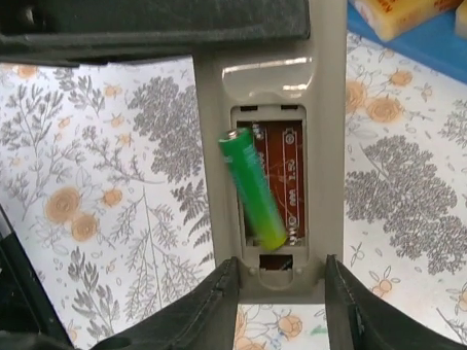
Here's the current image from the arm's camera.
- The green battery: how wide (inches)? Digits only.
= 0.4
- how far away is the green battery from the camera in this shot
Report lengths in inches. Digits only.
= 5.0
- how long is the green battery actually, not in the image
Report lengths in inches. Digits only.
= 1.7
